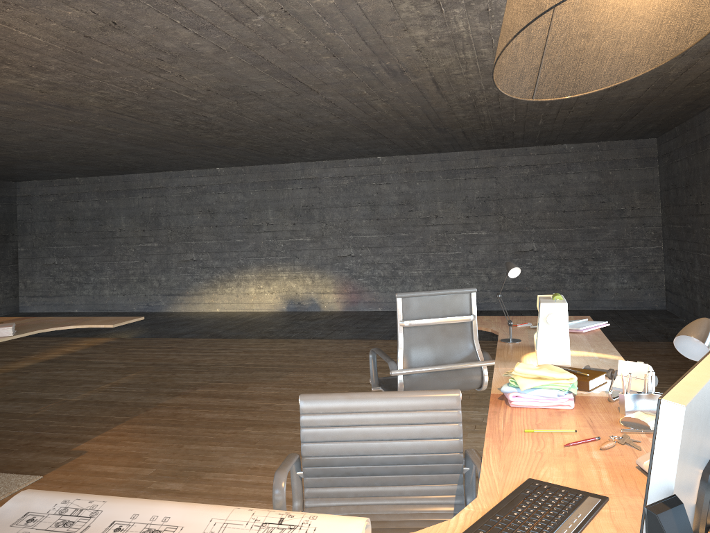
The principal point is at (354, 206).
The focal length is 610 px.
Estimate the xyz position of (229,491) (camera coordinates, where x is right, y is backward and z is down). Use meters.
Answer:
(-0.65, -3.20, 1.49)

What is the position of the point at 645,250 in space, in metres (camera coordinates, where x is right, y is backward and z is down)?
(4.42, -9.31, 0.67)

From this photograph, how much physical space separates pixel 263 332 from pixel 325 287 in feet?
7.10

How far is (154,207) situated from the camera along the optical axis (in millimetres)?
11447

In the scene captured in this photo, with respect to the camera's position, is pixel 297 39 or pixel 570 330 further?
pixel 297 39

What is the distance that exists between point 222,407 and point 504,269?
243 inches

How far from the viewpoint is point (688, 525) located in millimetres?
723

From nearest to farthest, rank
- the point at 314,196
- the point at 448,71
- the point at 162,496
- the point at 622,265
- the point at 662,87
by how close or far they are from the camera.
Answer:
the point at 162,496
the point at 448,71
the point at 662,87
the point at 622,265
the point at 314,196

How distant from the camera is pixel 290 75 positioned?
182 inches

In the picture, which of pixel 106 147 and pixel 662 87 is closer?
pixel 662 87

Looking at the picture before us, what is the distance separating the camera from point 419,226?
10188 millimetres

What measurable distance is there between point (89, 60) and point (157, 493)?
2690 millimetres

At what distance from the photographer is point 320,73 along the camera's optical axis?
460 centimetres

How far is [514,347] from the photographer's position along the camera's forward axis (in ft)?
9.81

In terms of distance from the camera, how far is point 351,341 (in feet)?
23.9

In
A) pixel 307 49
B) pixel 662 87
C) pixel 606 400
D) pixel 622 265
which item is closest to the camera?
pixel 606 400

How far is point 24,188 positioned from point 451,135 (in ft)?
29.0

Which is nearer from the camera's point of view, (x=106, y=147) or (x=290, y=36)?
(x=290, y=36)

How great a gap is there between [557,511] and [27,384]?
5.78 meters

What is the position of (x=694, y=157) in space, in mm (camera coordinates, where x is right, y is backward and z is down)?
(4127, -7442, -605)

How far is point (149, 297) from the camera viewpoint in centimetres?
1143

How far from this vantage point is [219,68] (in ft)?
14.3

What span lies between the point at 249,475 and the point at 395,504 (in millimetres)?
1838
